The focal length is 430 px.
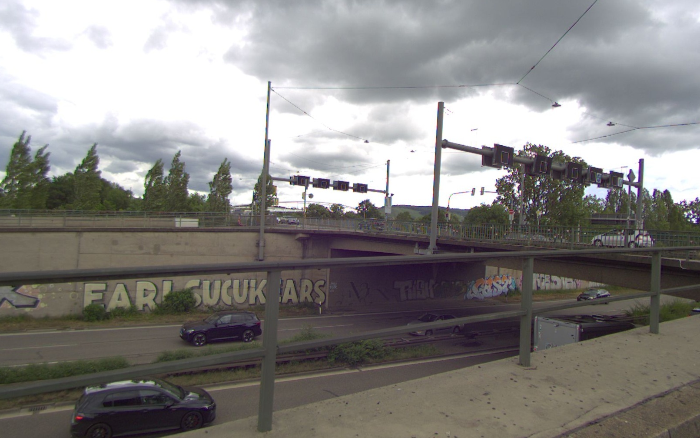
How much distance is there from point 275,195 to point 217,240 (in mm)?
21724

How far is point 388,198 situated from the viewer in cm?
6486

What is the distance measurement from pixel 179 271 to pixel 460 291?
30690 mm

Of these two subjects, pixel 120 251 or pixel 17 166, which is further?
pixel 17 166

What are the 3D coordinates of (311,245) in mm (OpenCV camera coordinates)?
(-3407, 2305, 37947)

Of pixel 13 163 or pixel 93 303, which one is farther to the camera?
pixel 13 163

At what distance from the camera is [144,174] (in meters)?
40.5

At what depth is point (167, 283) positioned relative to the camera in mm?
31366

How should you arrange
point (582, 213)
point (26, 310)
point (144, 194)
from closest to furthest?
point (26, 310), point (144, 194), point (582, 213)

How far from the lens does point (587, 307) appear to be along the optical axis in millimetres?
45601

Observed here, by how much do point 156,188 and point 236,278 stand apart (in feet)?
44.7

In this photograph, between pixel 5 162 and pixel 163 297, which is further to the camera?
pixel 5 162

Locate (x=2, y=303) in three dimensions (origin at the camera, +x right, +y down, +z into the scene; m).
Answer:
(-21.95, 5.15, 26.05)

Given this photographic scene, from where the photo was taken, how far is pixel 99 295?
95.0 ft

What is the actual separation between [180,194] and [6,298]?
73.3 ft

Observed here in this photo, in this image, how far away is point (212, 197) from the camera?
145 ft

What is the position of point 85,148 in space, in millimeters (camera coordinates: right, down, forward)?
(-24211, -6208, 38169)

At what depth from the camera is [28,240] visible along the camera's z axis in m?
26.7

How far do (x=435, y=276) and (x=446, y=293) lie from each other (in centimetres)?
254

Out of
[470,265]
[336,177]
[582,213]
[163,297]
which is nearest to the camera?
[163,297]

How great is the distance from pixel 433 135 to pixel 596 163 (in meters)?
17.1

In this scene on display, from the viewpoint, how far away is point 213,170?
150 feet

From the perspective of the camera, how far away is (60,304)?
2773 cm
